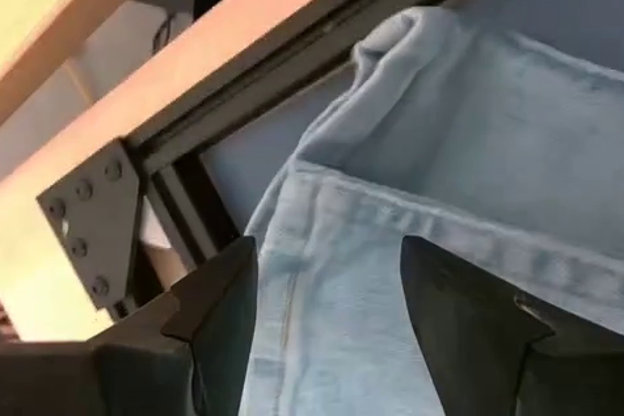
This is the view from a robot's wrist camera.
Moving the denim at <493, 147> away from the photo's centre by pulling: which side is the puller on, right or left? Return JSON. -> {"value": "right"}
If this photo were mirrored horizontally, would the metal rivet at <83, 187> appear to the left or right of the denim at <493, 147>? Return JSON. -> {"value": "right"}
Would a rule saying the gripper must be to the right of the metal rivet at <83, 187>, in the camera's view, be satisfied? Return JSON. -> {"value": "yes"}
